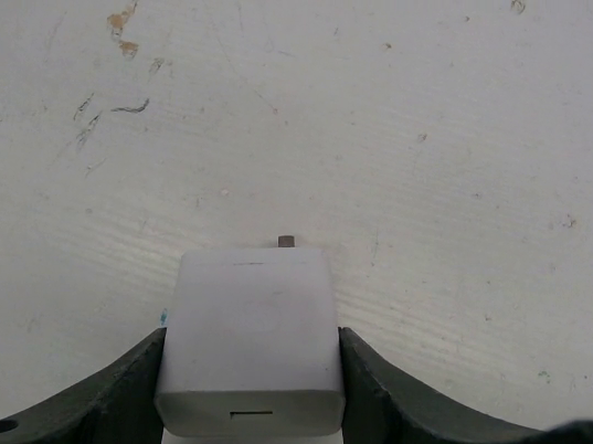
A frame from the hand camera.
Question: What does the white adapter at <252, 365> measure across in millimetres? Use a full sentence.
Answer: The true width of the white adapter at <252, 365> is 52 mm.

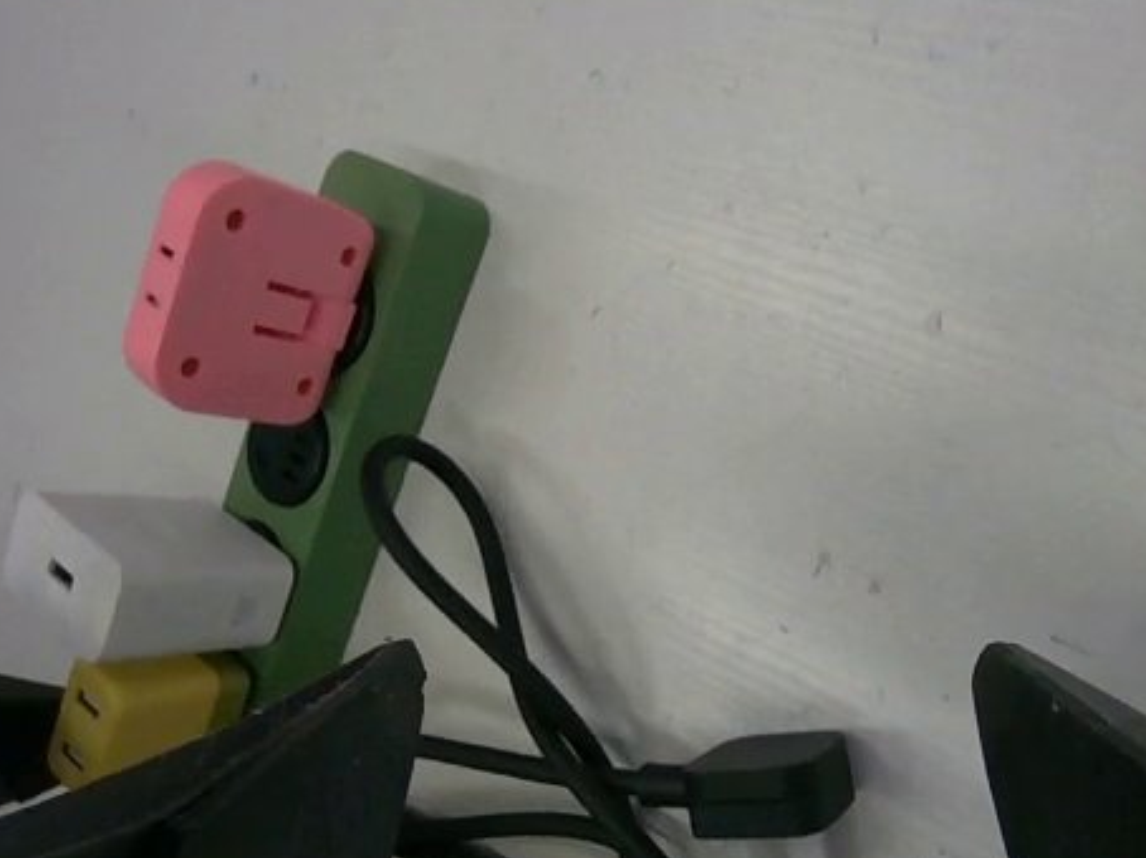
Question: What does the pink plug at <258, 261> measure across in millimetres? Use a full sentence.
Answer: The true width of the pink plug at <258, 261> is 53 mm.

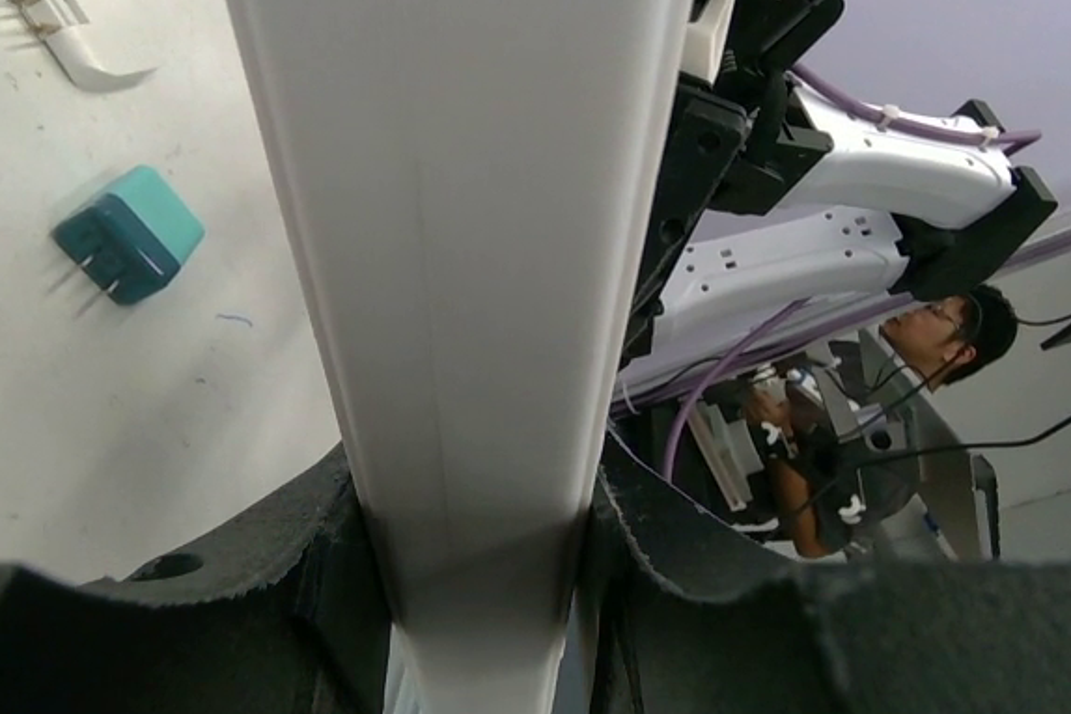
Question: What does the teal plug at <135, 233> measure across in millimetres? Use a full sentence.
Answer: The true width of the teal plug at <135, 233> is 48 mm.

